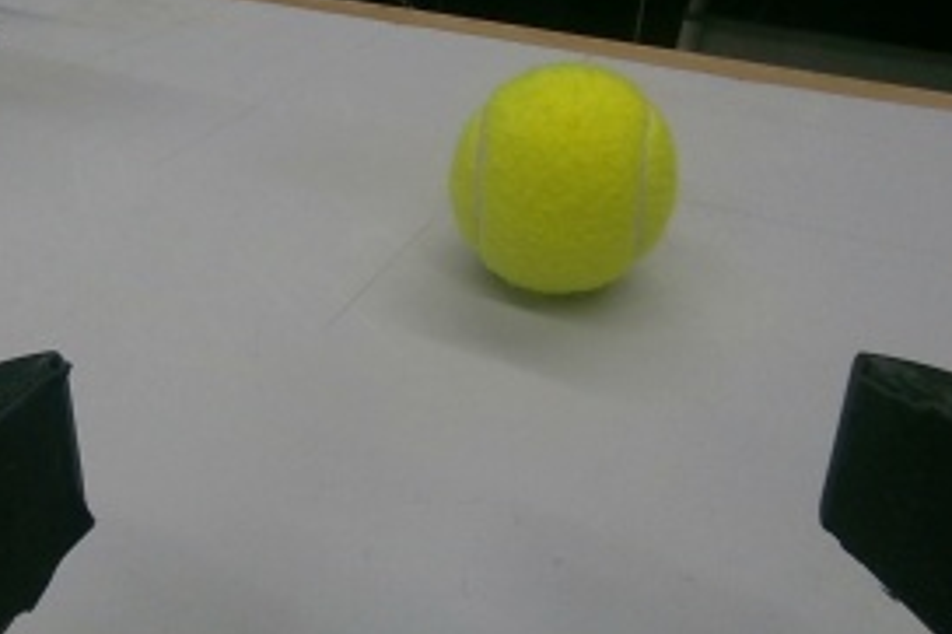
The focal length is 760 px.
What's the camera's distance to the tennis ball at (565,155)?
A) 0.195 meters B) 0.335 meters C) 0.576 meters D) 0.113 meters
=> A)
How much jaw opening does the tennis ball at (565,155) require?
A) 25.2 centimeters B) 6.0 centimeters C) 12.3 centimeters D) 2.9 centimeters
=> B)
